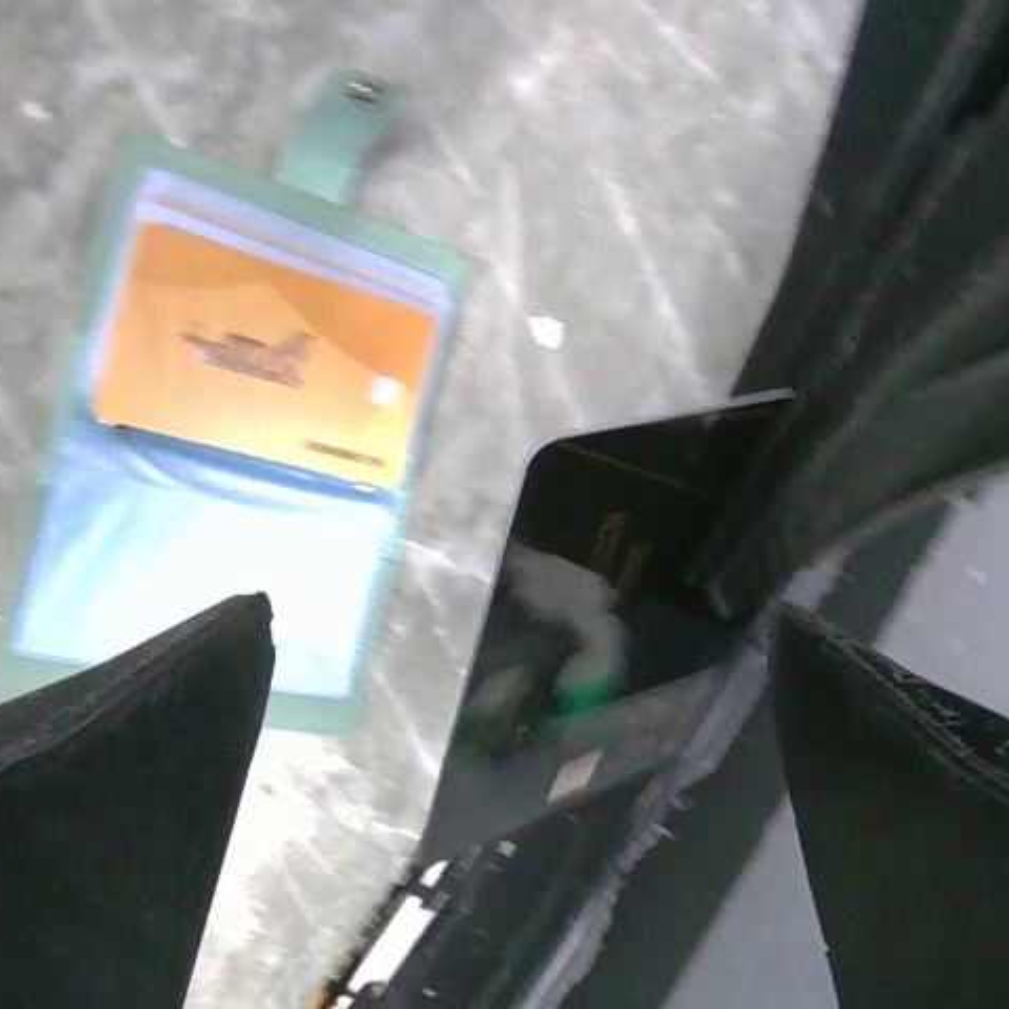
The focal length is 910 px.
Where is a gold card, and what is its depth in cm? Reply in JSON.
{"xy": [263, 362], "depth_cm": 25.6}
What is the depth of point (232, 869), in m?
0.279
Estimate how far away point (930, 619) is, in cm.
39.7
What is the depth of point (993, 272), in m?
0.088
